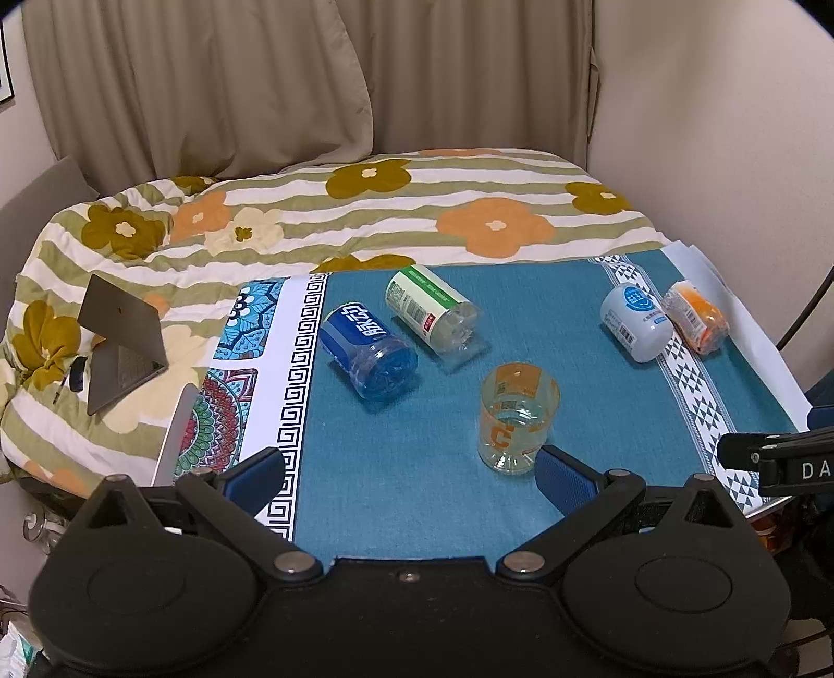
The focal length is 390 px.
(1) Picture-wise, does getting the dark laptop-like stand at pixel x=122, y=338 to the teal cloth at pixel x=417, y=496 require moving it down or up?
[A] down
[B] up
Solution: A
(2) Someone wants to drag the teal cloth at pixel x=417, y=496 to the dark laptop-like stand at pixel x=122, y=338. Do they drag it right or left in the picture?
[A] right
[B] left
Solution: B
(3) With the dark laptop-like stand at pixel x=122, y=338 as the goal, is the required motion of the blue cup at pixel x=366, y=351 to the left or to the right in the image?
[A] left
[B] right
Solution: A
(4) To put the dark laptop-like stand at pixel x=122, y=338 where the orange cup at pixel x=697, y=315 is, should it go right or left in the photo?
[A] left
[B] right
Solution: B
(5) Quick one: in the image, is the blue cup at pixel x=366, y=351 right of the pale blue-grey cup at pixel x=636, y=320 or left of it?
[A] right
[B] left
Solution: B
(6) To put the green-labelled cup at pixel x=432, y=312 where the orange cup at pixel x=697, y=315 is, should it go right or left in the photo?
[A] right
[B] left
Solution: A
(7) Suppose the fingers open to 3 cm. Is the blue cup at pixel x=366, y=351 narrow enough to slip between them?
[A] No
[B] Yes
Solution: A
